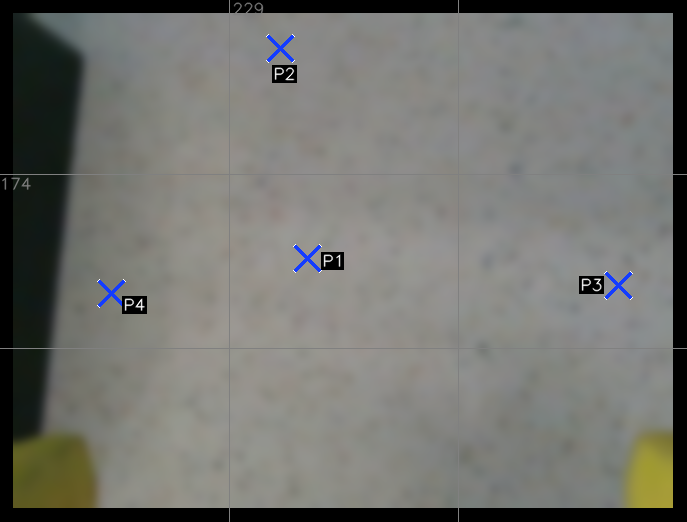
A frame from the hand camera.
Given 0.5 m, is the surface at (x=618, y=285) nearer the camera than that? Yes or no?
Yes

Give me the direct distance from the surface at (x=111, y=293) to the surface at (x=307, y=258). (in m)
About 0.090 m

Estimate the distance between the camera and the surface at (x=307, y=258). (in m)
About 0.245 m

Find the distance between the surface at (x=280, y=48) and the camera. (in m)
About 0.266 m

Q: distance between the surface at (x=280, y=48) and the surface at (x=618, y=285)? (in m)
About 0.168 m

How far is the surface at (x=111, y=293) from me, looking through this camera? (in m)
About 0.267 m

